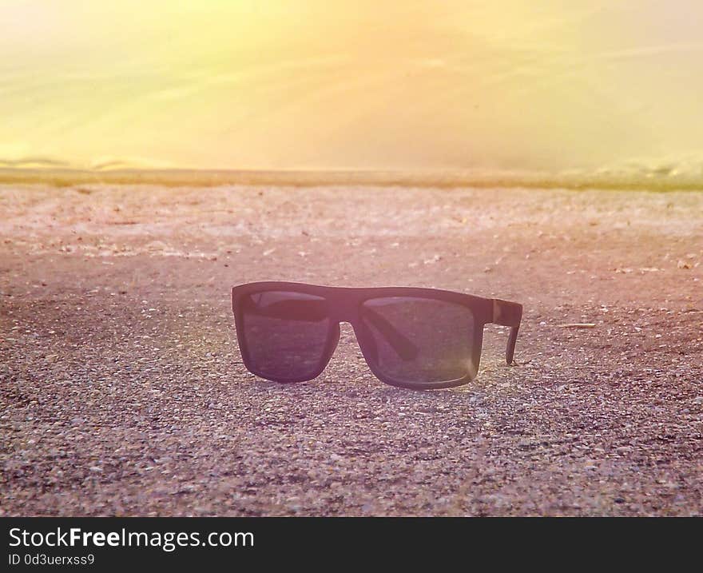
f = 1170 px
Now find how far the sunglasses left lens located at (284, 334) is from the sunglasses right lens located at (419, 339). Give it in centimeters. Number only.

7.0

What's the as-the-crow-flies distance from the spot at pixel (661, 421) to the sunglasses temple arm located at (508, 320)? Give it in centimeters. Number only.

9.9

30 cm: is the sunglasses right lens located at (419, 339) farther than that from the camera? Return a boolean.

True

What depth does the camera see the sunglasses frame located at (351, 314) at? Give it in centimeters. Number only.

59.6

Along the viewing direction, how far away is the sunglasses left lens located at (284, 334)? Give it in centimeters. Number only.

60.2

